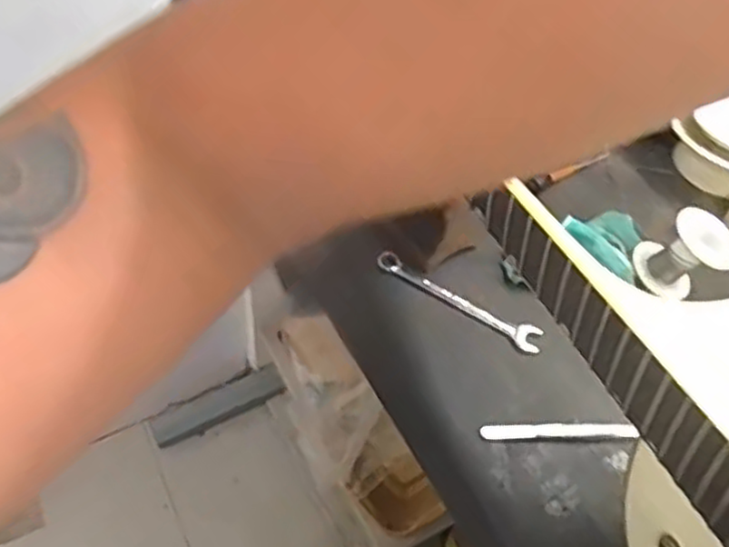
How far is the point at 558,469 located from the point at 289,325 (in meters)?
0.593

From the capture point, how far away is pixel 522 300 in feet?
1.883

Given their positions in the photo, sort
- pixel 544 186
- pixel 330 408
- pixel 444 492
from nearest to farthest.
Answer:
1. pixel 444 492
2. pixel 544 186
3. pixel 330 408

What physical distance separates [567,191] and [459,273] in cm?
14.0

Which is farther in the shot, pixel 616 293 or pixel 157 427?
pixel 157 427

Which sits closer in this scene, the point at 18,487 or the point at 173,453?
the point at 18,487

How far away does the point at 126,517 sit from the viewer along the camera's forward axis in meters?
1.127

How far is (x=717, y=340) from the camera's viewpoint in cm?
35.1

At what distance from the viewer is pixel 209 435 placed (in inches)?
50.16

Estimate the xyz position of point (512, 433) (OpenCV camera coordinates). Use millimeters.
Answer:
(103, 112, 507)

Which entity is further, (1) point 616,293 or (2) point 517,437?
(2) point 517,437

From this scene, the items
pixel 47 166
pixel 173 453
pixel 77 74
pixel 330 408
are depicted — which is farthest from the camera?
pixel 173 453

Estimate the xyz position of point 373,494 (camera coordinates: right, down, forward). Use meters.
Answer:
(0.011, 0.294, 0.961)

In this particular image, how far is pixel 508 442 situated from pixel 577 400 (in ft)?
0.211

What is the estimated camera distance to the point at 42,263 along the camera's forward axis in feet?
0.648

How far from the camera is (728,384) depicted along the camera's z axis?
1.099ft

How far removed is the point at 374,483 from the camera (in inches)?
36.28

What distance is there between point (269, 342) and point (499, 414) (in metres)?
0.806

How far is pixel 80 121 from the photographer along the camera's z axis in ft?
0.727

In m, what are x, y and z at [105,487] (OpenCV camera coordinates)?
(-0.427, 0.352, 1.172)

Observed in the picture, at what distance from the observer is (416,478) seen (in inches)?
40.71

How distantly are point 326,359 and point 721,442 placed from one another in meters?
0.720

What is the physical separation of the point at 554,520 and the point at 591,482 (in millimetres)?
41
